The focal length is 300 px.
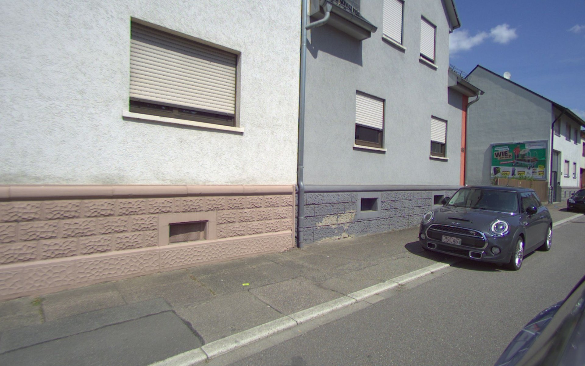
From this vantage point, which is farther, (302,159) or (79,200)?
(302,159)

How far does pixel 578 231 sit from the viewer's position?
9585 millimetres

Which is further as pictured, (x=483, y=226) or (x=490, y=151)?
(x=490, y=151)

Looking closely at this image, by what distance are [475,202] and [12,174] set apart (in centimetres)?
880

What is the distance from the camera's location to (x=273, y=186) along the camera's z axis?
18.8 feet

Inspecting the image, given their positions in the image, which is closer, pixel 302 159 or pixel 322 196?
pixel 302 159

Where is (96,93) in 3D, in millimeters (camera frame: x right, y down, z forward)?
(-2525, -1082, 3976)

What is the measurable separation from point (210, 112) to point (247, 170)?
3.92ft

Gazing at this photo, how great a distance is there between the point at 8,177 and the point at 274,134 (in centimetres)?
386

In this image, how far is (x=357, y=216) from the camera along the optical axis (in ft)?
24.4

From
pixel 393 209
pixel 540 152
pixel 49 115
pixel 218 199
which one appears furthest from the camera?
pixel 540 152

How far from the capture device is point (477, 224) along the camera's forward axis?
537cm

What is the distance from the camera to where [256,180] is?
5.59 meters

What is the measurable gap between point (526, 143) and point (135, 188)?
1109 inches

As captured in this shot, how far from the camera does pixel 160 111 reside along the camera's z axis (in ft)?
15.2

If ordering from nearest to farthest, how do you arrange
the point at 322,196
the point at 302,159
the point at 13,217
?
the point at 13,217, the point at 302,159, the point at 322,196

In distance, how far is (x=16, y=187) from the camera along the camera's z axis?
11.3 feet

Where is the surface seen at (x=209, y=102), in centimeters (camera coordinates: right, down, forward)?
(-134, -126, 513)

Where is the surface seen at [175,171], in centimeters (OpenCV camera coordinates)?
(-173, -12, 465)

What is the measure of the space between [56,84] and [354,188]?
5.89 m

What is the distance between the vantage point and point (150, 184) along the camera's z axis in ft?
14.3

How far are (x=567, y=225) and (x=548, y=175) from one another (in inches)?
561

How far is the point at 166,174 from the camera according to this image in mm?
4553
